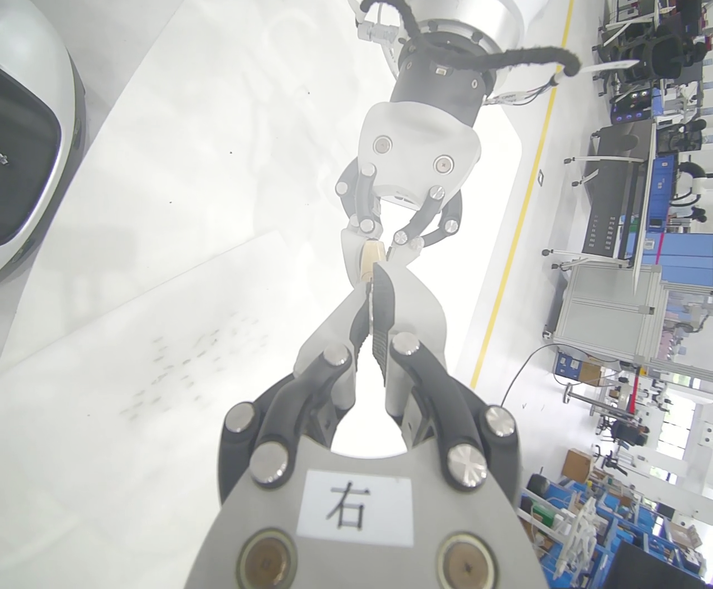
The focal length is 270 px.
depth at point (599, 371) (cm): 288
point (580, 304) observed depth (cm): 268
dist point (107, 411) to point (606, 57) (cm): 550
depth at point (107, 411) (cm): 22
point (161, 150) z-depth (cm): 23
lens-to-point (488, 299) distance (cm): 203
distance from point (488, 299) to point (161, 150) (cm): 215
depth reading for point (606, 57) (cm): 315
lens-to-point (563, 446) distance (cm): 407
